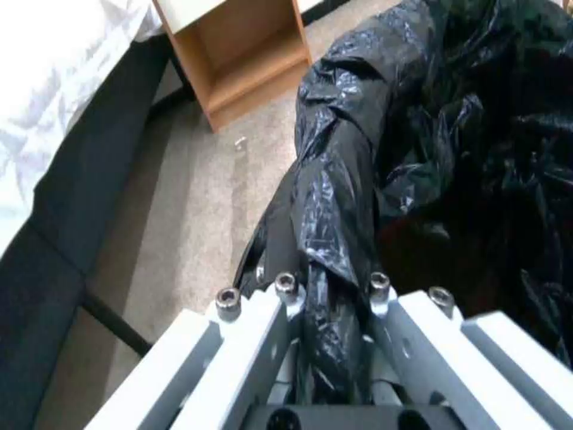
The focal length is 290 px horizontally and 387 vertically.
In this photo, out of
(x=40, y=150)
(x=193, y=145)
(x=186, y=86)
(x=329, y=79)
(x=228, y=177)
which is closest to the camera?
(x=329, y=79)

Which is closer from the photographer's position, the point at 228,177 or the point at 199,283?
the point at 199,283

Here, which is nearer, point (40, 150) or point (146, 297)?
point (40, 150)

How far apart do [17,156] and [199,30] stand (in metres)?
0.90

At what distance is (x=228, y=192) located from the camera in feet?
2.69

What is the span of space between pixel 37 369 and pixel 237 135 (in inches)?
27.84

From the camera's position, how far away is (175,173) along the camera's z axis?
0.99 meters

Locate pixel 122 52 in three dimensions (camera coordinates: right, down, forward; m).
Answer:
(-0.387, -0.288, 0.689)

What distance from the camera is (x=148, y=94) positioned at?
864 millimetres

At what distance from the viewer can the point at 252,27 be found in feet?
3.73

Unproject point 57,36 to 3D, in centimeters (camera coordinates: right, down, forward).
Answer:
(-38.4, -22.4, 48.9)

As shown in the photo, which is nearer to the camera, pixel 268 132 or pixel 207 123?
pixel 268 132

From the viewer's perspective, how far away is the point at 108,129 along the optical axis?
0.64 meters

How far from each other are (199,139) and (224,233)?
435 millimetres

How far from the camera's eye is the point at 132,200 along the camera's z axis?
99.5cm

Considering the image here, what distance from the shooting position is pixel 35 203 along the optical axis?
43.3 centimetres

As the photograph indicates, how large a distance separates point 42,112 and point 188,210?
0.43 m

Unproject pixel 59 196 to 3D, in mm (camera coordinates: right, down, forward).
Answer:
(-372, -21, 479)

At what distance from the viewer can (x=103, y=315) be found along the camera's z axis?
53.9cm

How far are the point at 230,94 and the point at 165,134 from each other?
0.36 m

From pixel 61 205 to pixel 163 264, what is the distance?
30.1cm

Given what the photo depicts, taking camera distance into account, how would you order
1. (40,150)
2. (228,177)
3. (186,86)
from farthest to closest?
(186,86)
(228,177)
(40,150)

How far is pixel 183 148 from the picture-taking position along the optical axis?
1.07 meters
